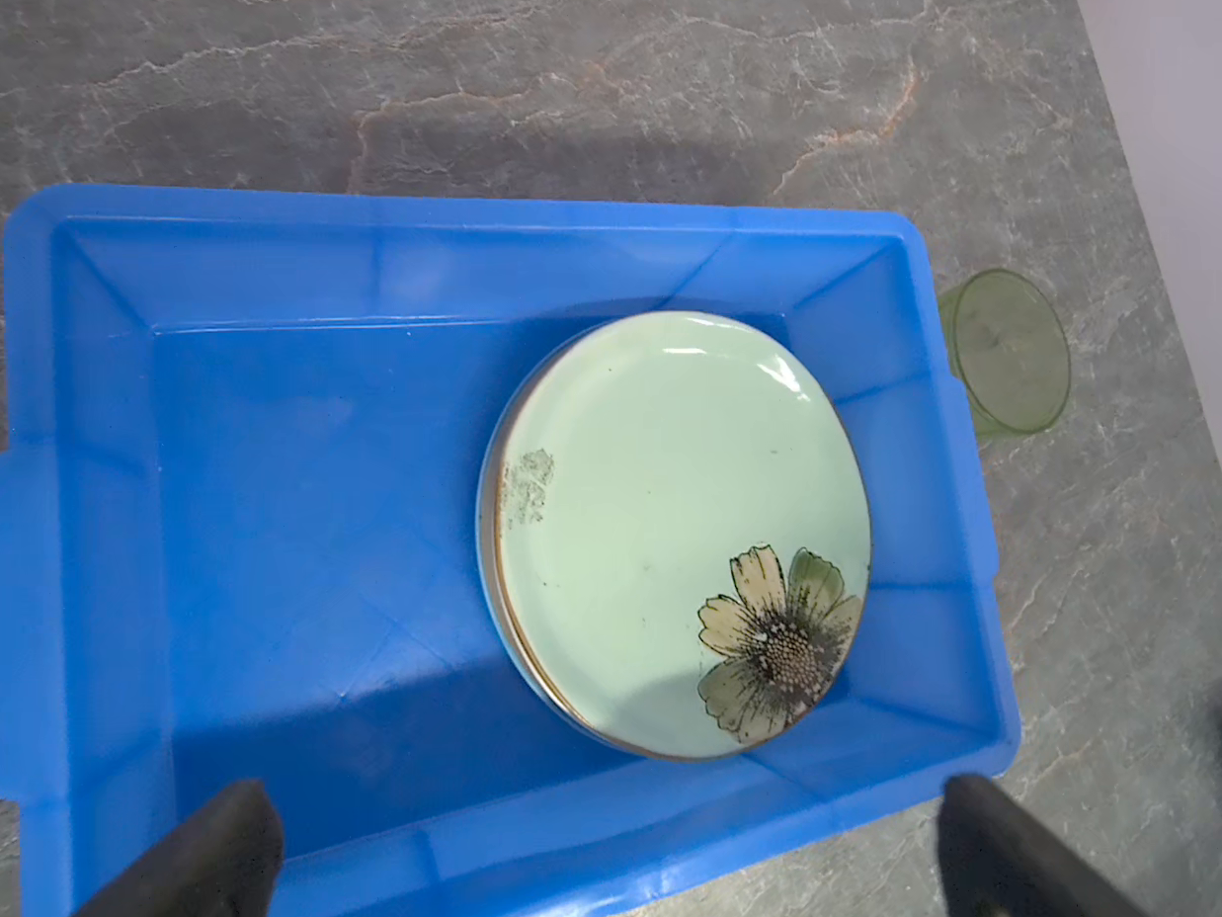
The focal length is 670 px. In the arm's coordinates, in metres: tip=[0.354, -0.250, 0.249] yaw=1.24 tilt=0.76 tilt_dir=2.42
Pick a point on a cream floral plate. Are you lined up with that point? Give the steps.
Cream floral plate: at (670, 511)
Going straight down, the gripper lands at: (415, 677)
Offset right in the image: about 0.116 m
Offset up in the image: about 0.072 m
Image right, in the arm's axes = (cos(yaw), sin(yaw)) = (cos(1.24), sin(1.24)) = (0.325, 0.946)
Image up, in the arm's axes = (-sin(yaw), cos(yaw)) = (-0.946, 0.325)
Move = offset right * image right + offset up * image up = 0.116 * (0.325, 0.946) + 0.072 * (-0.946, 0.325) = (-0.030, 0.133) m
Target = tip + move = (0.354, -0.250) + (-0.030, 0.133) = (0.324, -0.117) m
Distance to move = sqrt((-0.030)^2 + 0.133^2) = 0.136 m
Lined up (within 0.02 m)? 0.136 >= 0.02, so no
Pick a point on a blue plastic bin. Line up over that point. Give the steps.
Blue plastic bin: at (268, 355)
Going straight down, the gripper lands at: (415, 677)
Offset right in the image: about -0.072 m
Offset up in the image: about 0.134 m
Image right, in the arm's axes = (cos(yaw), sin(yaw)) = (cos(1.24), sin(1.24)) = (0.325, 0.946)
Image up, in the arm's axes = (-sin(yaw), cos(yaw)) = (-0.946, 0.325)
Move = offset right * image right + offset up * image up = -0.072 * (0.325, 0.946) + 0.134 * (-0.946, 0.325) = (-0.150, -0.025) m
Target = tip + move = (0.354, -0.250) + (-0.150, -0.025) = (0.204, -0.275) m
Distance to move = sqrt((-0.150)^2 + (-0.025)^2) = 0.152 m
Lined up to begin with (within 0.02 m)? 0.152 >= 0.02, so no
